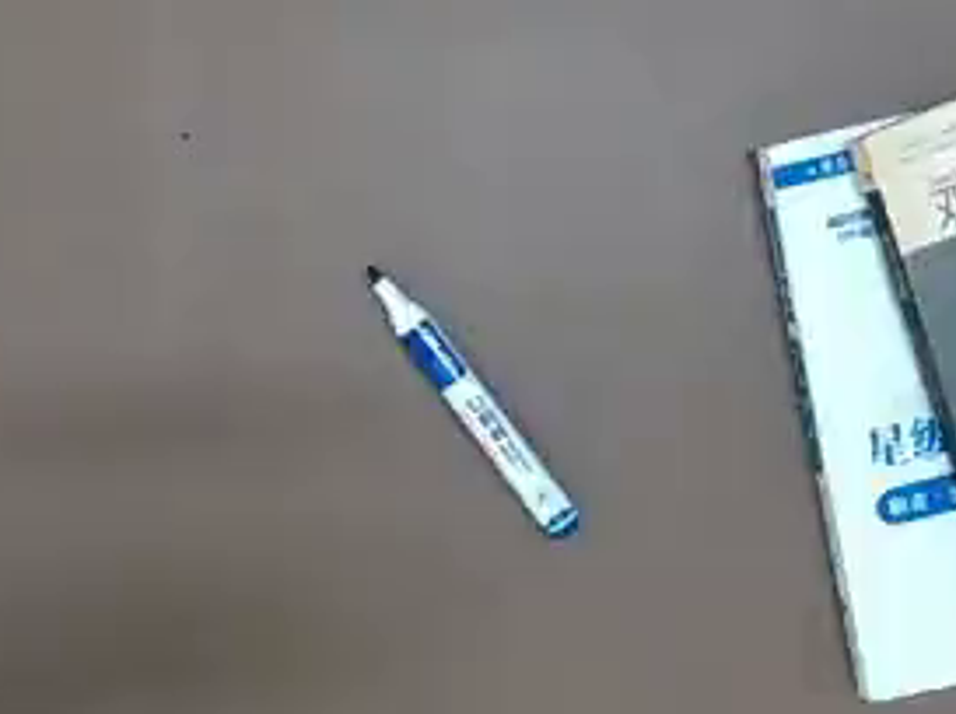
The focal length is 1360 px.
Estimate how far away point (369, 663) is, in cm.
57.7
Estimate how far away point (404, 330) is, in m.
0.550
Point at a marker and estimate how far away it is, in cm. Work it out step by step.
Pixel: (432, 348)
Opposite edges: (368, 268), (568, 529)
Apparent size = √((568 - 368)² + (529 - 268)²) = 329 px
Real size ≈ 13.5 cm
Depth = focal length · real size / apparent size = 1360 · 13.5 / 329 = 55.8 cm
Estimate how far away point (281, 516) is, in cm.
56.7
